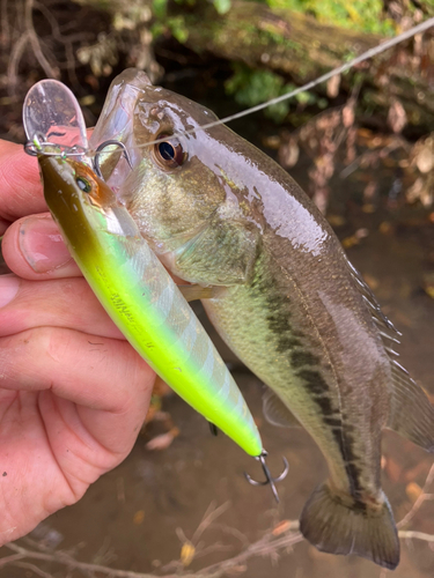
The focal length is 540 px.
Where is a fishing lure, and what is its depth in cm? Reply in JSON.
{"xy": [131, 272], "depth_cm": 14.4}
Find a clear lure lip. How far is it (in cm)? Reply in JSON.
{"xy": [54, 120], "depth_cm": 14.9}
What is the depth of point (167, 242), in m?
0.169
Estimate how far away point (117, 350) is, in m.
0.184
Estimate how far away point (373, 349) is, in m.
0.202
